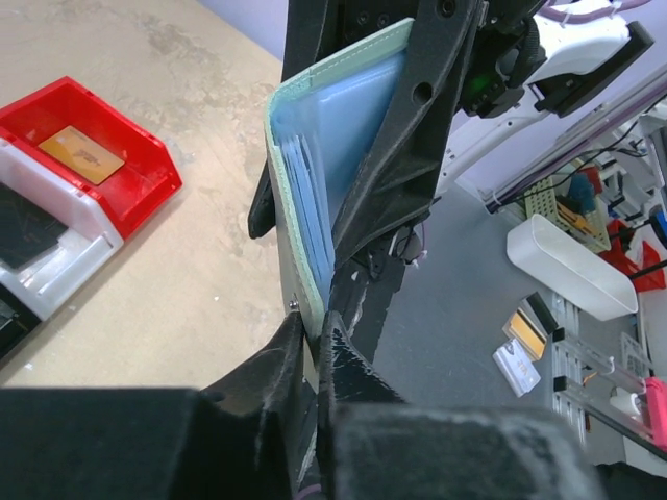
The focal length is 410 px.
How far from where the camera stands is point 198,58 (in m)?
0.727

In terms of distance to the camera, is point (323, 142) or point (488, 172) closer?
point (323, 142)

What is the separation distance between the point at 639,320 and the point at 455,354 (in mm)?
2767

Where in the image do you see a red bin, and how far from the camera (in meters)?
[146,193], 0.517 meters

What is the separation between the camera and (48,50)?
1.924ft

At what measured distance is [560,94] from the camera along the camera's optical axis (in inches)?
18.74

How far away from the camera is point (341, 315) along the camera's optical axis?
628 millimetres

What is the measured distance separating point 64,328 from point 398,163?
0.437 m

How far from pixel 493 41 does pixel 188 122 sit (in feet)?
1.706

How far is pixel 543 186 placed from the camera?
99.1 cm

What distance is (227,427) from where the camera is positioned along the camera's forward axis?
42 millimetres

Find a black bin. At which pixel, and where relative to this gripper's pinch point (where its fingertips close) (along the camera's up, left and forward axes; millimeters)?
(8, 318), offset (-41, 325, 257)

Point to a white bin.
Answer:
(63, 276)

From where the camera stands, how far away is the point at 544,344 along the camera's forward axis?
2.653 feet

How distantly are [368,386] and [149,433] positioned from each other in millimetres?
56

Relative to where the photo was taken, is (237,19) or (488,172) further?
(488,172)

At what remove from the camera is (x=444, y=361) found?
0.684 metres

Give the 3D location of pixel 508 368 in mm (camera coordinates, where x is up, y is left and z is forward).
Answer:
(-208, -306, 730)

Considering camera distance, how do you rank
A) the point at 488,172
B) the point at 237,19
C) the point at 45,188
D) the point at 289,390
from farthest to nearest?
the point at 488,172
the point at 237,19
the point at 45,188
the point at 289,390

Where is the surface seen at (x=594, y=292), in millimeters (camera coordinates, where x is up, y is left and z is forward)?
(-86, -570, 895)
